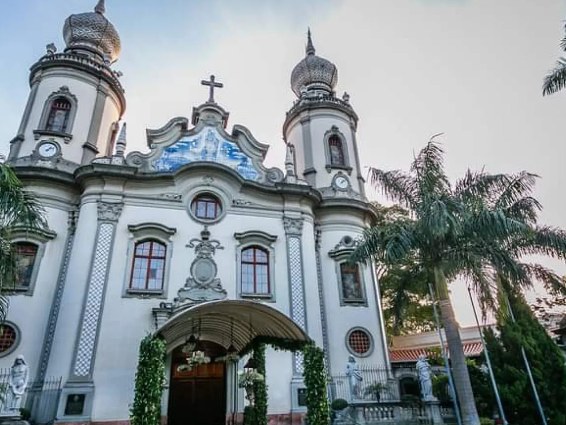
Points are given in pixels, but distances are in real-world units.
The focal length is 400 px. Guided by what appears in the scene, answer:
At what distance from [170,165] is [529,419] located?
591 inches

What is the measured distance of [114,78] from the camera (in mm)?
18628

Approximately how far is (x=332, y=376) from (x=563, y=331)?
8.57 meters

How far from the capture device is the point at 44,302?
42.4 feet

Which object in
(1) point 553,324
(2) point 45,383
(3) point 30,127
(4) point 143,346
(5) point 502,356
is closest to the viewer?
(4) point 143,346

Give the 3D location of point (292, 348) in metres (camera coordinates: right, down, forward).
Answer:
(0.26, 3.69, 10.89)

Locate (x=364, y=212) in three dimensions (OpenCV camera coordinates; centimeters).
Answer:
(368, 1, 1831)

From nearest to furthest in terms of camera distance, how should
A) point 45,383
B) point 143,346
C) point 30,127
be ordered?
point 143,346 < point 45,383 < point 30,127

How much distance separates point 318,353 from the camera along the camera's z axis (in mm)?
10053

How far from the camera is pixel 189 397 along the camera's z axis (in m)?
13.8

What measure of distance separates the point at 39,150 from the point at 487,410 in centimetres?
1874

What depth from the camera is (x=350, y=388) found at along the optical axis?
13.6 metres

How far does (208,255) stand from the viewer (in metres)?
14.7

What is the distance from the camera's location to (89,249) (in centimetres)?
1358

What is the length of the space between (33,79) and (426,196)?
17.4 metres

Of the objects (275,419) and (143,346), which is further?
(275,419)

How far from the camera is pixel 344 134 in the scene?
2058 cm

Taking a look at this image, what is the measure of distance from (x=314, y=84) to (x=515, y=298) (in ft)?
48.3

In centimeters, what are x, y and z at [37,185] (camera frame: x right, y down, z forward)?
(-914, -101, 1447)

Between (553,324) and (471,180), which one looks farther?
(553,324)

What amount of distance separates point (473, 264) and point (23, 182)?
15391 millimetres

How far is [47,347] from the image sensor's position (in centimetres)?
1226

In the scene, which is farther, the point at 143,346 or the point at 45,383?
the point at 45,383
